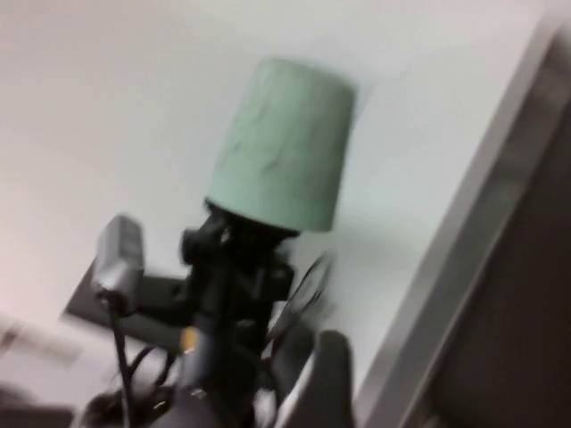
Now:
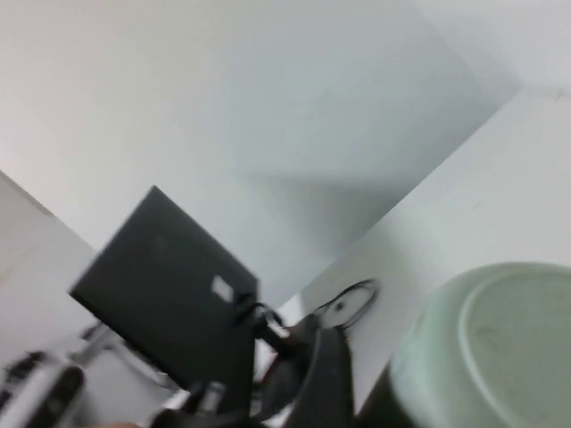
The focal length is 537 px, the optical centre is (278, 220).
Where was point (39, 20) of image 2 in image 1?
out of view
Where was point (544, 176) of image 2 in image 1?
[412, 102]
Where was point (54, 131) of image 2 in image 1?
out of view
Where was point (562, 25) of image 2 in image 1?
out of view
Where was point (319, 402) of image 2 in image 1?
on the gripper
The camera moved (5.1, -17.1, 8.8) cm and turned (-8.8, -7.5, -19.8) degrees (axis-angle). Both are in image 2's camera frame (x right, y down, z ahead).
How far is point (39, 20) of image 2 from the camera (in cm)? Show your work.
In image 1: out of view, so can't triangulate
Depth by eye ≈ 89.2 cm
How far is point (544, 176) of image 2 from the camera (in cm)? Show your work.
In image 1: (412, 102)
Lens distortion: small
Without the rotation = (412, 102) rotated by (8.8, 7.5, 19.8) degrees = (546, 76)
Parallax in y = 76 - 176 = -100 px
Pixels from centre = 76 - 220 = -144 px
Depth = (focal length · move down - pixels from centre · move ahead) / parallax = (537 · (-17.1) - (-144) · 8.8) / (-100) = (-9182.7 - (-1267.2)) / (-100) = -7915.5 / (-100) = 79.2 cm
